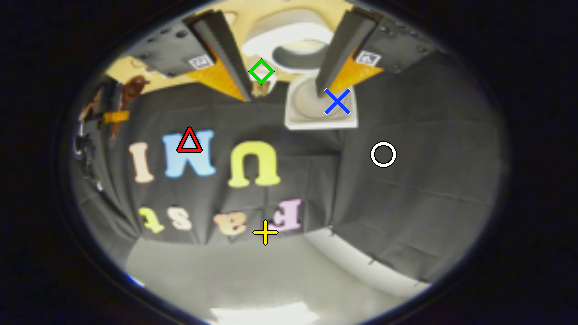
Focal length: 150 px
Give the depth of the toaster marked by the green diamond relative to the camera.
The camera is 44.0 cm from the toaster marked by the green diamond.
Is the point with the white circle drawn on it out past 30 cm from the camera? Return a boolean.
true
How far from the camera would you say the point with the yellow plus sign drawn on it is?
Roughly 108.1 cm.
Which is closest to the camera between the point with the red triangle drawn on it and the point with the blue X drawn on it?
Should be the point with the blue X drawn on it.
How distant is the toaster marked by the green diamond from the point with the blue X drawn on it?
It comes to 30.6 cm.
